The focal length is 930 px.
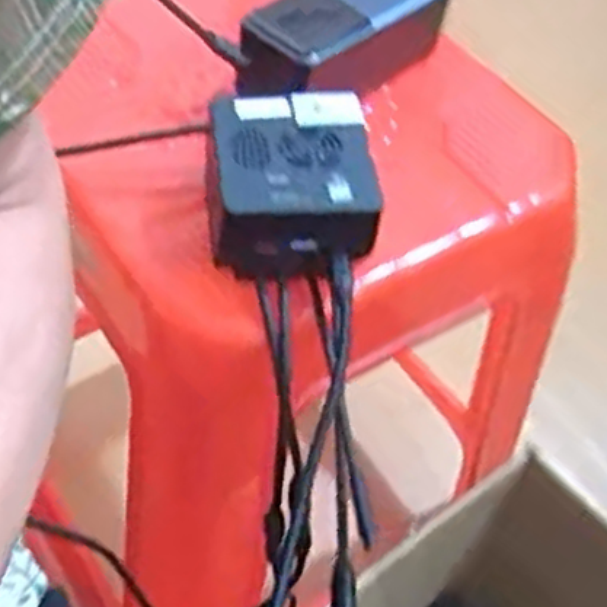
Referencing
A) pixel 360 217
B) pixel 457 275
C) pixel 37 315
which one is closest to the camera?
pixel 37 315

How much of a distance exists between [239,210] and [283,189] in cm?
2.1

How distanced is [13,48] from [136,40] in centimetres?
33.3

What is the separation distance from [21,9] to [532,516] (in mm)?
556

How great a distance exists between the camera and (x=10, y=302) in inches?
11.06

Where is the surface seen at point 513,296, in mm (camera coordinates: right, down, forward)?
(126, -4, 567)

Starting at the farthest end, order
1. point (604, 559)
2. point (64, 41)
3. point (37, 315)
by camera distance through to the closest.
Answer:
point (604, 559) > point (37, 315) > point (64, 41)

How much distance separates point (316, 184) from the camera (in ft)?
1.360

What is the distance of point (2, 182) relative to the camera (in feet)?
0.930

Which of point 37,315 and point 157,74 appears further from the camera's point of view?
point 157,74

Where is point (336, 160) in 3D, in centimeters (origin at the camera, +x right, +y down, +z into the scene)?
(1.5, -6.6, 42.6)

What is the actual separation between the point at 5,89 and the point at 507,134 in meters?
0.356

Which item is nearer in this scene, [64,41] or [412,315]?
[64,41]

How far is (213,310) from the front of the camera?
1.399 ft

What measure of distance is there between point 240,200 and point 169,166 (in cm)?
9.6

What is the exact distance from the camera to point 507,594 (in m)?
0.709

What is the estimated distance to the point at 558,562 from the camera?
2.230 feet

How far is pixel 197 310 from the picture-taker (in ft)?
1.400

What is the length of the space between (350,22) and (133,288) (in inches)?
7.32

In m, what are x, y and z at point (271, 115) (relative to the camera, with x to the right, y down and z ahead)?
(-0.015, -0.091, 0.446)

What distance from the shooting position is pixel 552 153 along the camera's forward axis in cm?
52.4

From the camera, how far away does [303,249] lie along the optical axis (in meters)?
0.428

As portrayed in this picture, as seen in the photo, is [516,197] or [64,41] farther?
[516,197]
